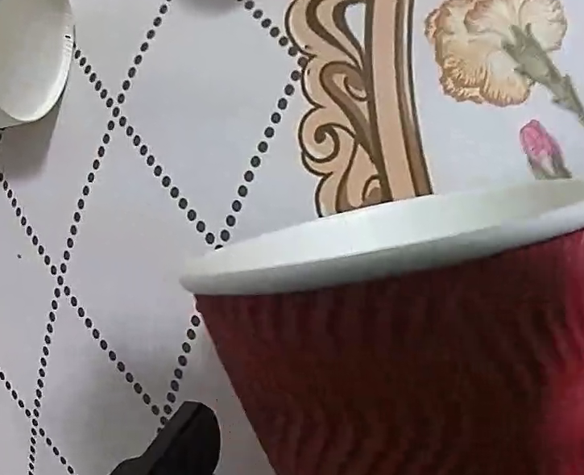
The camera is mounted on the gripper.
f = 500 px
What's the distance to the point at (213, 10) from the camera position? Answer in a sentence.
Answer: Along the camera's viewing axis, the point at (213, 10) is 0.151 meters out.
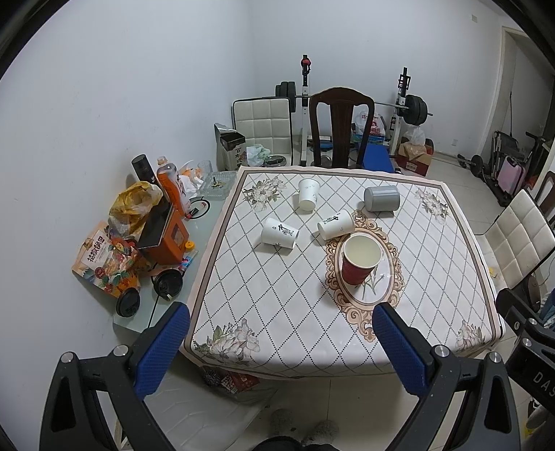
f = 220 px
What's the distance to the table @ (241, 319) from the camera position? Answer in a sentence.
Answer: Along the camera's viewing axis, the table @ (241, 319) is 0.469 meters out.
